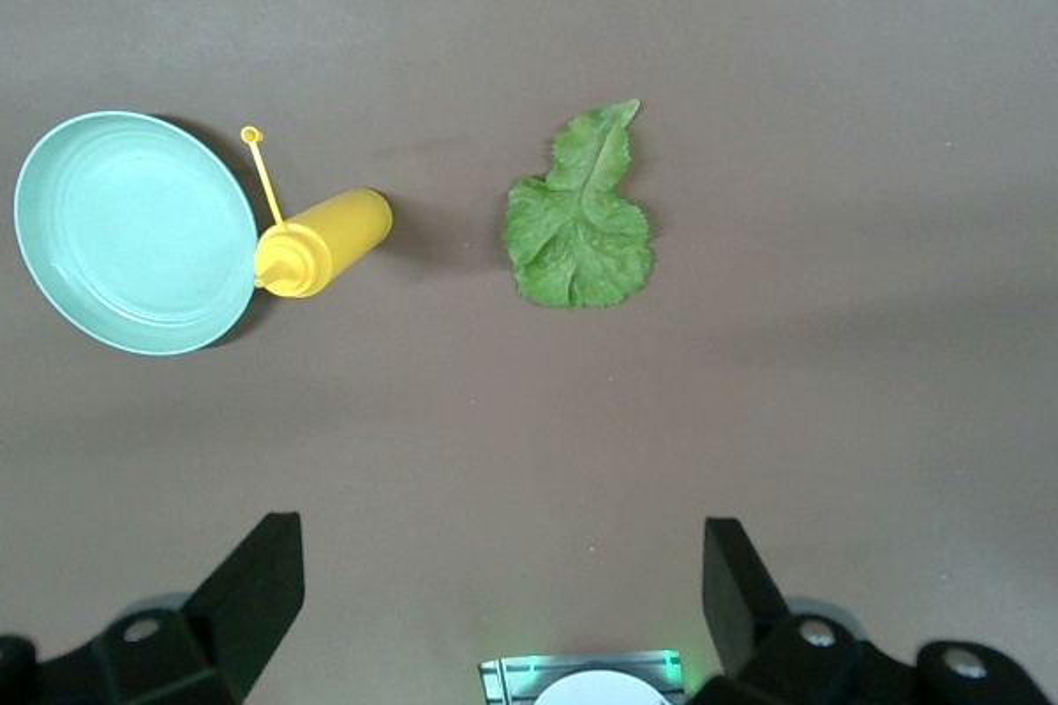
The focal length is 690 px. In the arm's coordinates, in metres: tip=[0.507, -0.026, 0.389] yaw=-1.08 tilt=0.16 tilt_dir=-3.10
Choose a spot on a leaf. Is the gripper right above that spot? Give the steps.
Leaf: pixel (575, 238)
Spot straight below the gripper: (569, 236)
Offset right in the image ≈ 0.004 m
Offset up in the image ≈ -0.002 m
Image right, in the arm's axes = (cos(yaw), sin(yaw)) = (cos(-1.08), sin(-1.08)) = (0.471, -0.882)
Image up, in the arm's axes = (-sin(yaw), cos(yaw)) = (0.882, 0.471)
Move = offset right × image right + offset up × image up = 0.004 × (0.471, -0.882) + (-0.002) × (0.882, 0.471) = (0.000, -0.004) m
Goal = tip + move = (0.507, -0.026) + (0.000, -0.004) = (0.507, -0.030) m
Distance to move = √(0.000² + (-0.004)²) = 0.004 m
Lined up (within 0.02 m)? 0.004 < 0.02, so yes
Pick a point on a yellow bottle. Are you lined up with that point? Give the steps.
Yellow bottle: pixel (309, 247)
Spot straight below the gripper: (569, 236)
Offset right in the image ≈ -0.150 m
Offset up in the image ≈ 0.019 m
Image right, in the arm's axes = (cos(yaw), sin(yaw)) = (cos(-1.08), sin(-1.08)) = (0.471, -0.882)
Image up, in the arm's axes = (-sin(yaw), cos(yaw)) = (0.882, 0.471)
Move = offset right × image right + offset up × image up = -0.150 × (0.471, -0.882) + 0.019 × (0.882, 0.471) = (-0.054, 0.141) m
Goal = tip + move = (0.507, -0.026) + (-0.054, 0.141) = (0.453, 0.115) m
Distance to move = √((-0.054)² + 0.141²) = 0.151 m
Lined up (within 0.02 m)? 0.151 ≥ 0.02, so no
